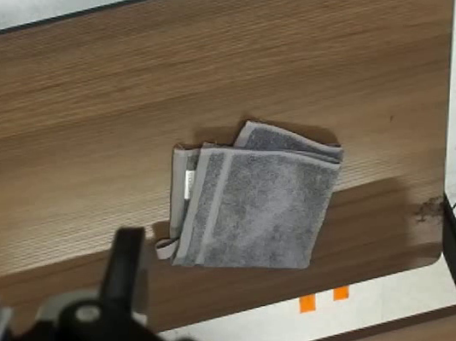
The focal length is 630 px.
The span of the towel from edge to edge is 193 millimetres.
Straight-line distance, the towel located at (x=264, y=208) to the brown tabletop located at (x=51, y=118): 271 millimetres.
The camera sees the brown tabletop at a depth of 653 millimetres.
